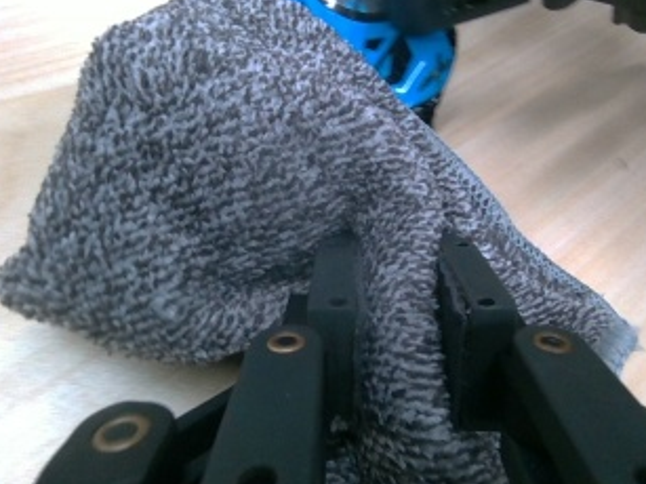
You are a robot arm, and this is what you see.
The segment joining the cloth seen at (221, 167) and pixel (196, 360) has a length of 37 millimeters.
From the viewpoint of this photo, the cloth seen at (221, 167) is 84 millimeters away.
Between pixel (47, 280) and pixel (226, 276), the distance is 30 millimeters.
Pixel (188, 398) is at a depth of 94 millimeters.
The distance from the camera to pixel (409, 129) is 99 millimeters.
